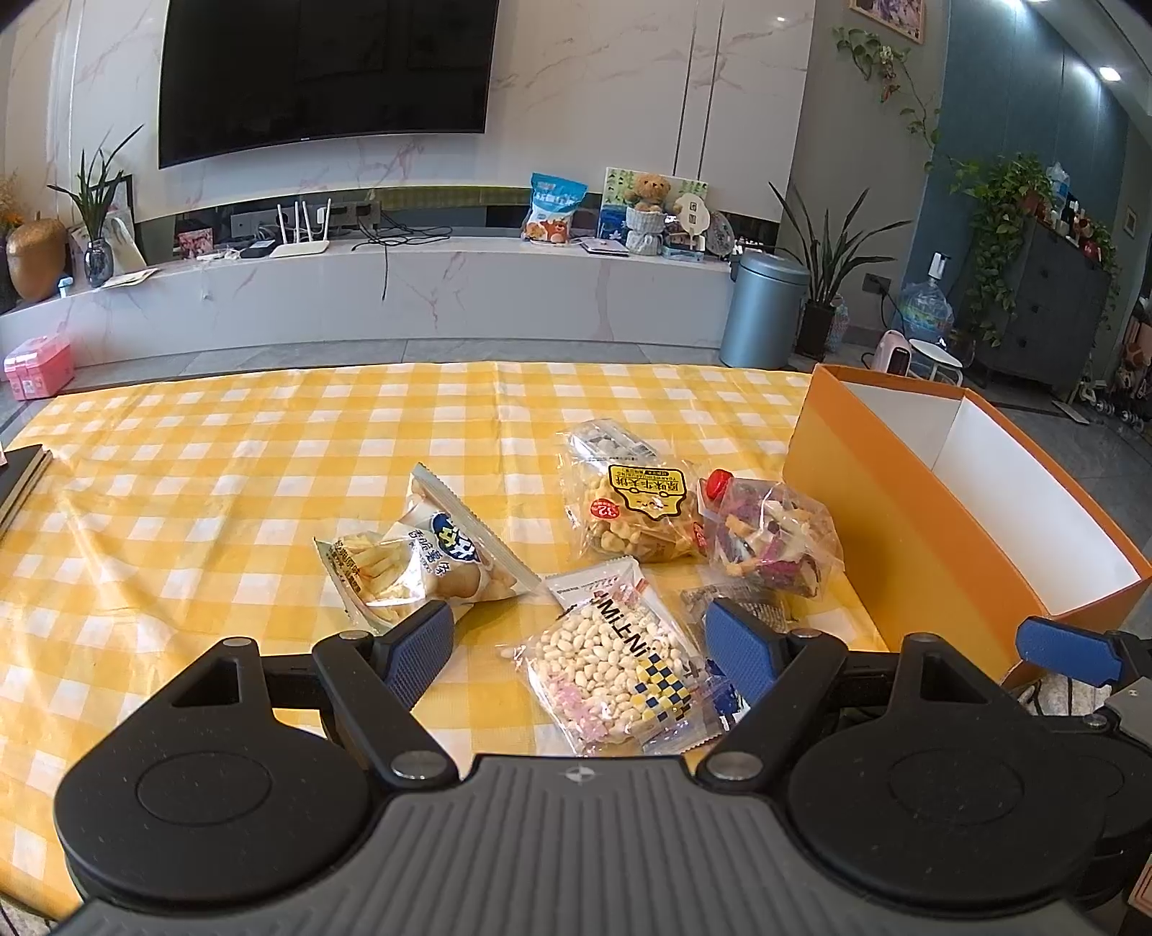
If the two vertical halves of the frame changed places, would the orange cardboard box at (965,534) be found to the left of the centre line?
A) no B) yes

B) yes

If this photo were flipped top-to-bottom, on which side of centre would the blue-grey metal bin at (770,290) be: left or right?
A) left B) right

B) right

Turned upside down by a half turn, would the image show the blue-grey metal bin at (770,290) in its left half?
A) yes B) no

A) yes

